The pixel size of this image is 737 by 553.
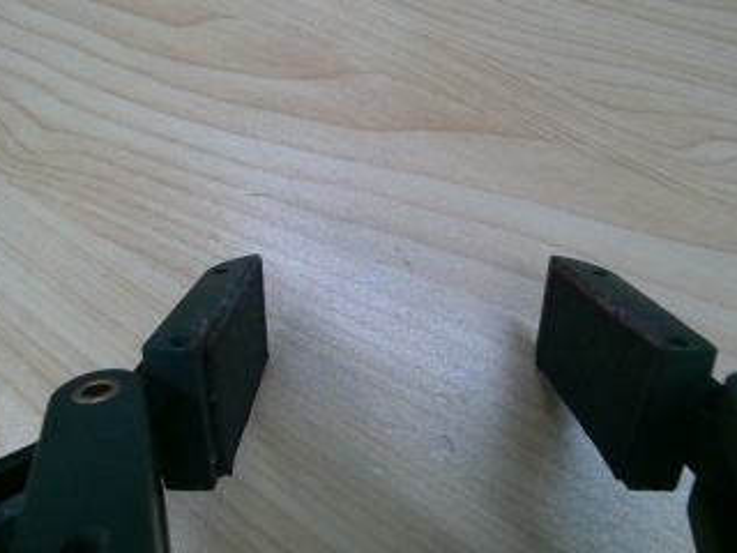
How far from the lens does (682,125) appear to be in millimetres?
140

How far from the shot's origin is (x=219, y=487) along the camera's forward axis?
9.2cm

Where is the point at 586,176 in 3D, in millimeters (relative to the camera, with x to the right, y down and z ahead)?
(57, -26, 131)

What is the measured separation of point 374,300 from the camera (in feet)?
0.366

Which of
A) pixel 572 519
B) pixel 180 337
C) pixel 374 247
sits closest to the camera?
pixel 180 337

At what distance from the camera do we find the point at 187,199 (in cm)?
12.4

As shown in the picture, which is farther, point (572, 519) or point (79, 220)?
point (79, 220)

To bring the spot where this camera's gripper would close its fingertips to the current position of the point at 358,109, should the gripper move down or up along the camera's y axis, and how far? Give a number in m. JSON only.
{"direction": "up", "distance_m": 0.051}

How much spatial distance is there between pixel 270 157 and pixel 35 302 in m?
0.065

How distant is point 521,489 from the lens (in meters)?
0.093

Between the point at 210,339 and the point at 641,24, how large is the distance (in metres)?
0.173

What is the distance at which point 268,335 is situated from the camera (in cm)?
10.7

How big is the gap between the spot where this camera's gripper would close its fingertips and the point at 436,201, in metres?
0.029

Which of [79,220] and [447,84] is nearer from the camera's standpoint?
[79,220]

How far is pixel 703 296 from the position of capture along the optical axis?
11.4cm

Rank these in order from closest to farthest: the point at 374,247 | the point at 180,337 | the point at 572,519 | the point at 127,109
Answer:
the point at 180,337
the point at 572,519
the point at 374,247
the point at 127,109

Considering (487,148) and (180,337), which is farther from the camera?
(487,148)

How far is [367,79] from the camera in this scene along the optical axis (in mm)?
147

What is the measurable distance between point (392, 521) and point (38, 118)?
0.140m

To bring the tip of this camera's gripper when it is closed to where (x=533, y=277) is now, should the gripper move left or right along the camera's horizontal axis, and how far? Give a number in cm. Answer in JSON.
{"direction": "right", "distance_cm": 3.1}

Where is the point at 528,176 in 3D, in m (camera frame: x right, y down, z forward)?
(0.042, -0.026, 0.130)

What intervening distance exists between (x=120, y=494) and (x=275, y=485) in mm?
51

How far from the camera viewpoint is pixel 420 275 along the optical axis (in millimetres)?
115

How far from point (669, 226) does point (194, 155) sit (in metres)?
0.122

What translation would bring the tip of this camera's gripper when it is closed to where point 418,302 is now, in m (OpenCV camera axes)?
(0.004, 0.002, 0.001)

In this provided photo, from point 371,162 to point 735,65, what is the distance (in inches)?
4.68

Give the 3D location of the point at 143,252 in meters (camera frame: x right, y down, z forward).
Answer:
(-0.053, -0.006, 0.116)
